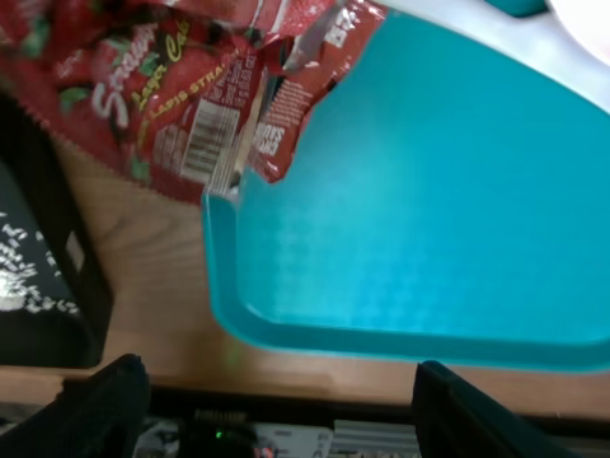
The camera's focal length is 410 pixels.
How far away from the fingertips is the teal tray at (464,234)? -> 17.9 centimeters
